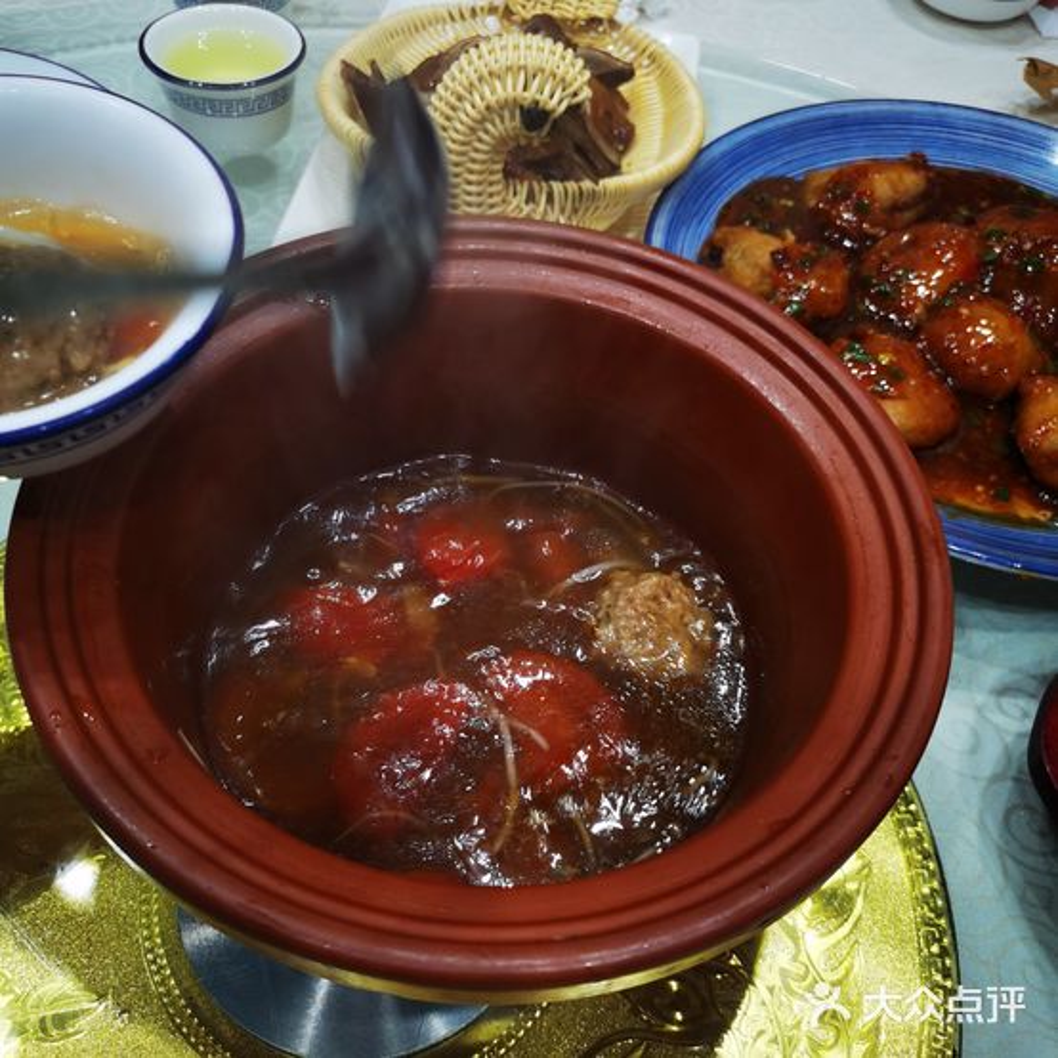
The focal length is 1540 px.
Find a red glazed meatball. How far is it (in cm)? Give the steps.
Location: (902, 386)
Edge pixels: (856, 337), (950, 434)
Apparent size = sqrt((950 - 856)**2 + (434 - 337)**2) = 135 px
Physical size ~ 5.2 cm
Distance from the camera = focal length * physical size / apparent size = 1540 * 5.2 / 135 = 59.3 cm
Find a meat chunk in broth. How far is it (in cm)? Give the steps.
Location: (654, 627)
Edge pixels: (600, 592), (707, 663)
Apparent size = sqrt((707 - 600)**2 + (663 - 592)**2) = 128 px
Physical size ~ 3.8 cm
Distance from the camera = focal length * physical size / apparent size = 1540 * 3.8 / 128 = 45.7 cm
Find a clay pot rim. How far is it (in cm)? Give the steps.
Location: (581, 908)
Edge pixels: (123, 846), (948, 571)
Apparent size = sqrt((948 - 123)**2 + (846 - 571)**2) = 870 px
Physical size ~ 20.0 cm
Distance from the camera = focal length * physical size / apparent size = 1540 * 20.0 / 870 = 35.4 cm
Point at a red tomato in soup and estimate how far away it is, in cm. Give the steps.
Location: (400, 755)
Edge pixels: (350, 825), (453, 682)
Apparent size = sqrt((453 - 350)**2 + (825 - 682)**2) = 176 px
Physical size ~ 4.8 cm
Distance from the camera = focal length * physical size / apparent size = 1540 * 4.8 / 176 = 42.0 cm
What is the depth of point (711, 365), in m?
0.436
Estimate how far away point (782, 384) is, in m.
0.429
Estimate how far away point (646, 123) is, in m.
0.689
